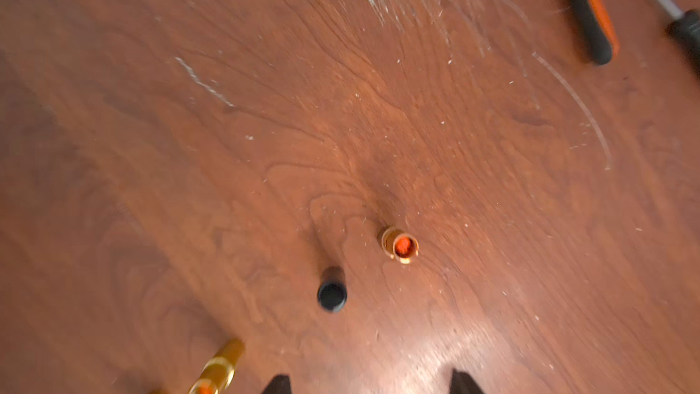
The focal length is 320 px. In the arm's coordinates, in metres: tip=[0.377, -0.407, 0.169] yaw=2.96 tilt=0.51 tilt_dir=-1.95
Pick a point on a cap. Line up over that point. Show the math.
Cap: at (333, 292)
Going straight down, the gripper lands at: (352, 276)
Error right in the image ≈ -0.015 m
Error up in the image ≈ -0.002 m
Image right, in the arm's axes = (cos(yaw), sin(yaw)) = (cos(2.96), sin(2.96)) = (-0.984, 0.181)
Image up, in the arm's axes = (-sin(yaw), cos(yaw)) = (-0.181, -0.984)
Move = error right × image right + error up × image up = -0.015 × (-0.984, 0.181) + (-0.002) × (-0.181, -0.984) = (0.015, -0.001) m
New position = tip + move = (0.377, -0.407) + (0.015, -0.001) = (0.392, -0.408) m
Length of the move = √(0.015² + (-0.001)²) = 0.015 m
Lined up before the move (within 0.02 m)? 0.015 < 0.02, so yes
